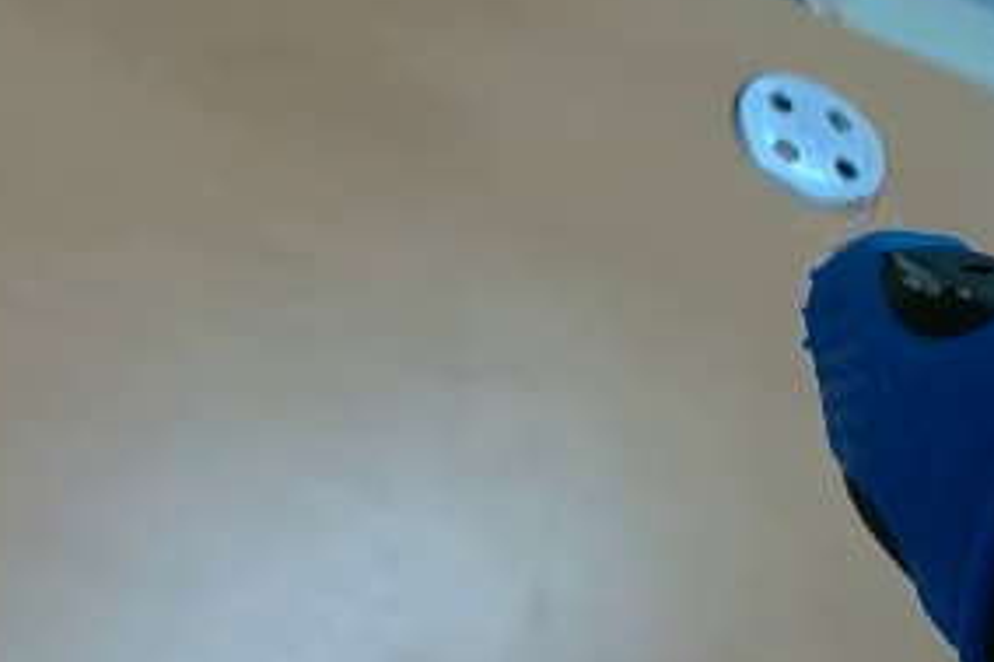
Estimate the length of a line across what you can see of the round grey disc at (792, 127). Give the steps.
Physical span ≈ 7.3 cm
Edges: (743, 95), (880, 186)
Span in pixels = √((880 - 743)² + (186 - 95)²) = 164 px
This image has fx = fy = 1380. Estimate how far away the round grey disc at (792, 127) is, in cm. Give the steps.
Distance = focal length × physical span / span in pixels = 1380 × 7.3 / 164 = 61.4 cm
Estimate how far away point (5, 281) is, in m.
0.436
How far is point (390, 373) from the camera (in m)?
0.465
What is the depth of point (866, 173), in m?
0.607
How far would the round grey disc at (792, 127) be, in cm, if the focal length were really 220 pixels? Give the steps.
Distance = focal length × physical span / span in pixels = 220 × 7.3 / 164 = 9.8 cm
